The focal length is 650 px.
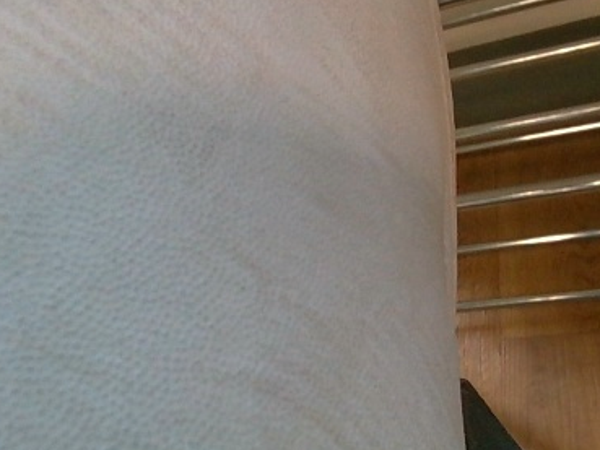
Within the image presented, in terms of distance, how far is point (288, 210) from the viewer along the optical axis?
0.213ft

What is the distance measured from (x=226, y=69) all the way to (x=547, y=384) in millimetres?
501

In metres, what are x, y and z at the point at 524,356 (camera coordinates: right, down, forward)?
(0.187, 0.110, 0.518)

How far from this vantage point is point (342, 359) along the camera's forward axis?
0.212ft

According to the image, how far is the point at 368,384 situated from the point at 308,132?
27 millimetres

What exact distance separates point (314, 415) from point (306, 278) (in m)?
0.013

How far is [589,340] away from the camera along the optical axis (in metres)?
0.499

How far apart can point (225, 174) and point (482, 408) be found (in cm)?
4.2

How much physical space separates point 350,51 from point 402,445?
4.4cm

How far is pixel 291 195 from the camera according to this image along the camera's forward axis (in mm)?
65

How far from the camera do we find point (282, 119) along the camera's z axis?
6.7 centimetres

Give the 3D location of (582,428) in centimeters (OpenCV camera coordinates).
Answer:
(21.8, 15.7, 47.1)

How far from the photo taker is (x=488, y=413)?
0.075 meters

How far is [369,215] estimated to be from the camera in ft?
0.227

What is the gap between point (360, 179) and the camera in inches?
2.75

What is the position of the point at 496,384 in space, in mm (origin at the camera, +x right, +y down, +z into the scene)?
(164, 133, 519)

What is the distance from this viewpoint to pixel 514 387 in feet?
1.673
